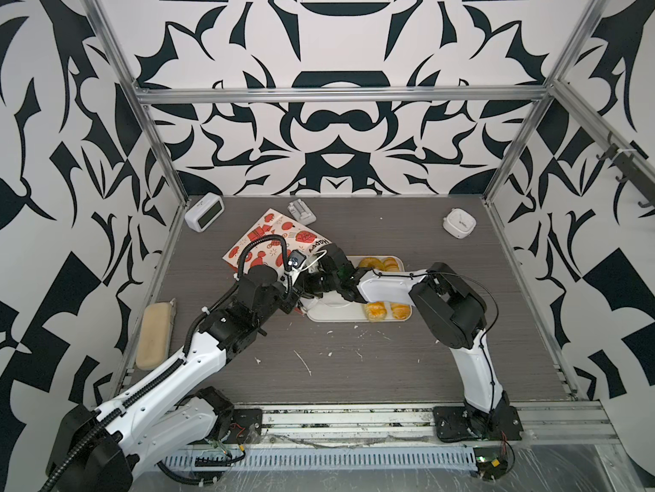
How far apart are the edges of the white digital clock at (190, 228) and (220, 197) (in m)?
0.143
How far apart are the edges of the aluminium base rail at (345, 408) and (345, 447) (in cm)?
7.8
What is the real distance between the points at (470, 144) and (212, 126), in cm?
86.5
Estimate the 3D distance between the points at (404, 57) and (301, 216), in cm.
58.4
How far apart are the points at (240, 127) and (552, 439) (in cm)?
117.3
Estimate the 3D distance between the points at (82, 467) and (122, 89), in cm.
91.1
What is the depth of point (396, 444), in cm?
72.8
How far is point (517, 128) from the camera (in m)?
1.058
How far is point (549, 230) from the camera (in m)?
0.954
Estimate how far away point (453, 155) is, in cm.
114.6
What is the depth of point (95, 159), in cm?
80.9
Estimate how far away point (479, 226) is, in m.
1.113
